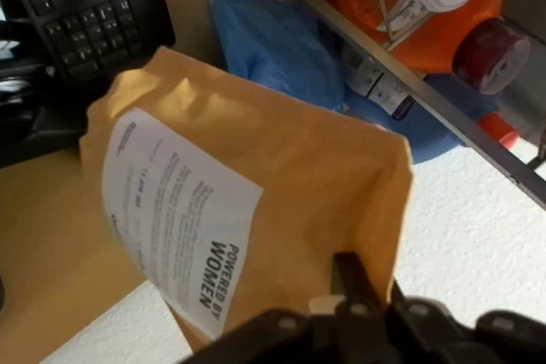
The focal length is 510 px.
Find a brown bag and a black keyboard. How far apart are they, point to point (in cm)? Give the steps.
Brown bag: at (299, 199), depth ≈ 16.7 cm
Black keyboard: at (100, 17), depth ≈ 58.9 cm
Gap in the image plane ≈ 30.8 cm
Depth gap = 58.9 - 16.7 = 42.2 cm
Straight-line distance = √(gap in the image plane² + depth gap²) = √(30.8² + 42.2²) = 52.2 cm
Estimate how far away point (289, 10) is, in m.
0.654
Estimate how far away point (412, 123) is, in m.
0.696
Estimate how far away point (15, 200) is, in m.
0.808
